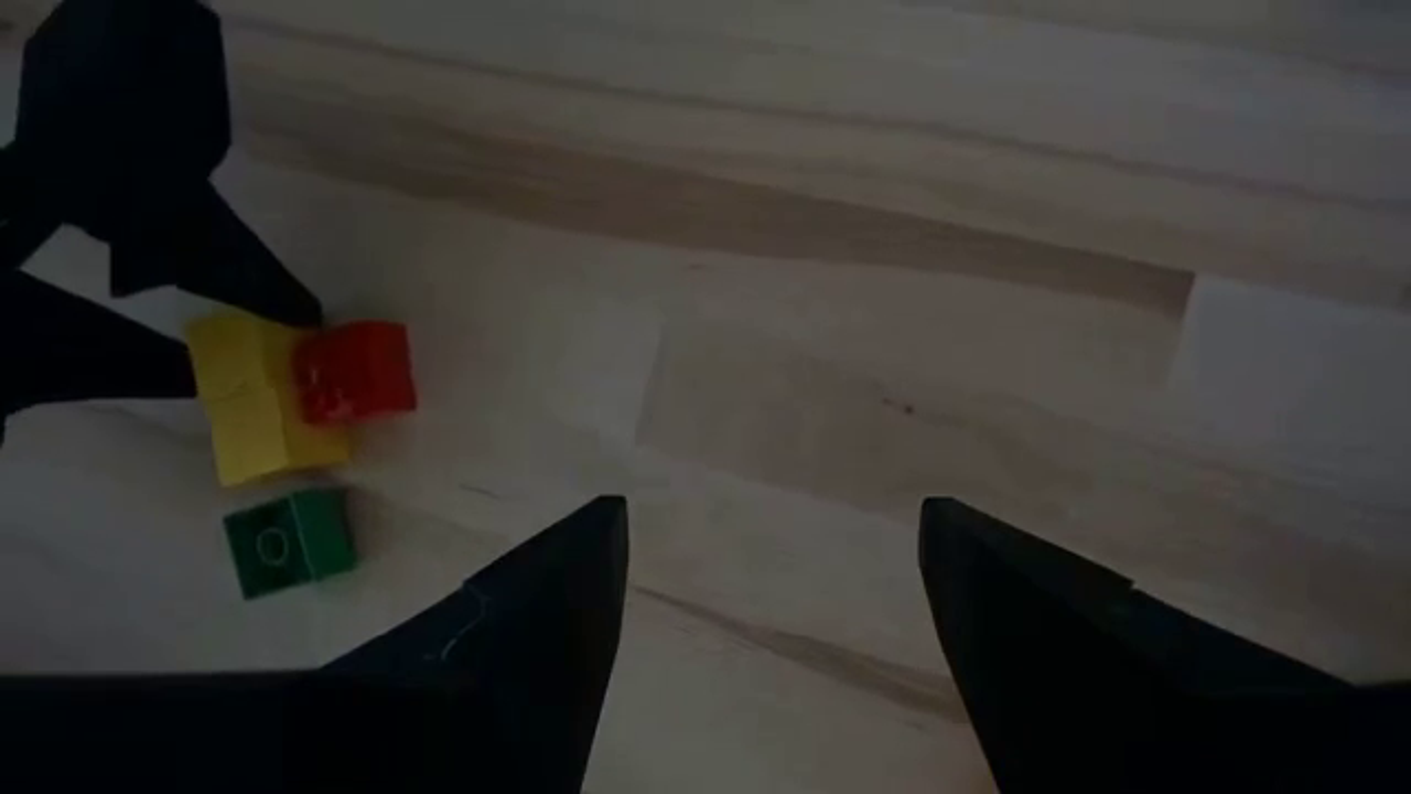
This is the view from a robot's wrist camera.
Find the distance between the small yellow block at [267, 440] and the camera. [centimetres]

24.2cm.

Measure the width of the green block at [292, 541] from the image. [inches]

1.5in.

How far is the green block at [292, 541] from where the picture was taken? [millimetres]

251mm.

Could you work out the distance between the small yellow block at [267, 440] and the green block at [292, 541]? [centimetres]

3.8cm.

